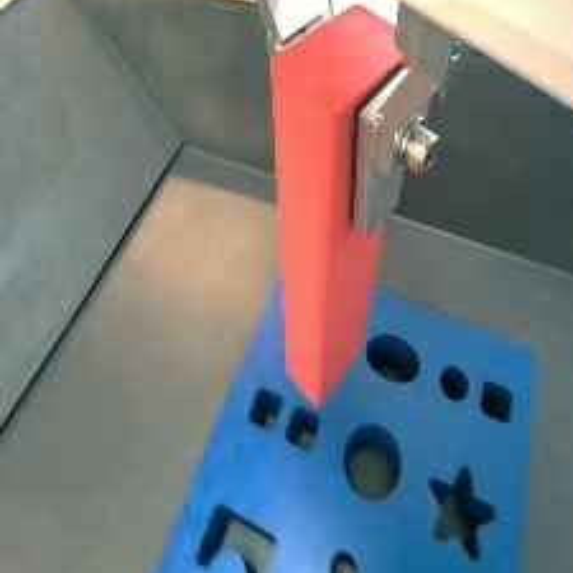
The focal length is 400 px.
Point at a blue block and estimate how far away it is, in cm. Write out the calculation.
Pixel: (413, 469)
Opposite edges: (212, 435), (527, 450)
Size in the image = sqrt((527 - 212)**2 + (450 - 435)**2) = 315 px
Physical size ~ 23.8 cm
Depth = focal length * physical size / size in the image = 400 * 23.8 / 315 = 30.2 cm
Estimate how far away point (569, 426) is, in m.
0.346
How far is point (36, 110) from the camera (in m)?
0.419
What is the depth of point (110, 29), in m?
0.476
